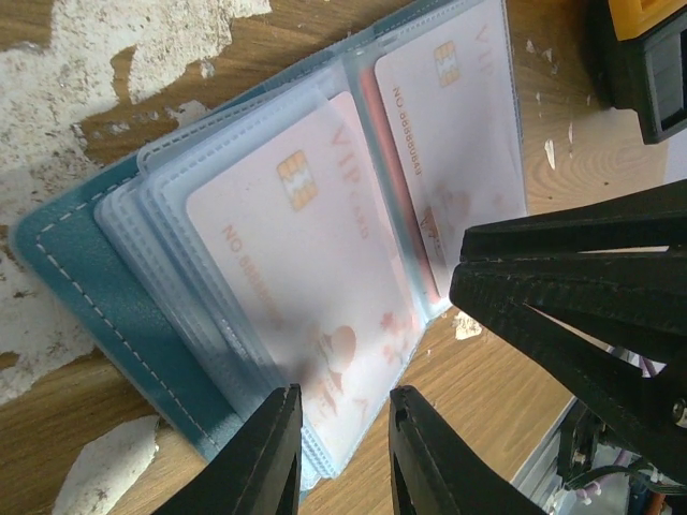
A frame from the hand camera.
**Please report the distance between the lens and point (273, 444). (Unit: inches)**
Close to 2.8 in.

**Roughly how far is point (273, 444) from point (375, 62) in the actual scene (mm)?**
approx 93 mm

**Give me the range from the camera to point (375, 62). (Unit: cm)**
Roughly 10.9 cm.

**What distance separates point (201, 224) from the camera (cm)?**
Point (201, 224) sits about 7.7 cm away.

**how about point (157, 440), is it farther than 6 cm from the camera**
Yes.

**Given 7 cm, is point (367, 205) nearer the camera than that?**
No.

